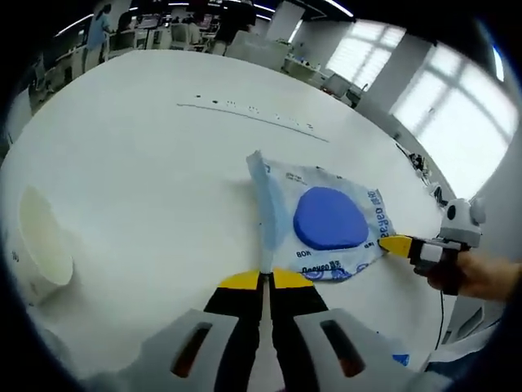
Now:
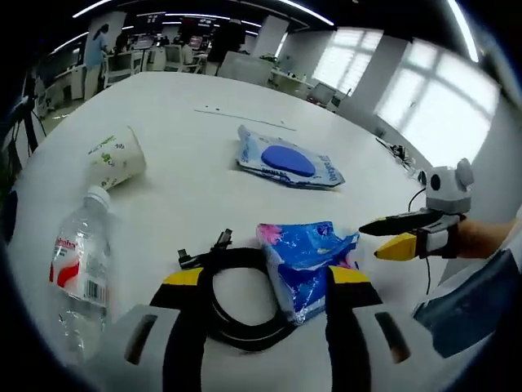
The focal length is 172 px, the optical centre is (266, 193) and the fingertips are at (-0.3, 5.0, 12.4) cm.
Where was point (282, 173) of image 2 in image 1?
[335, 262]
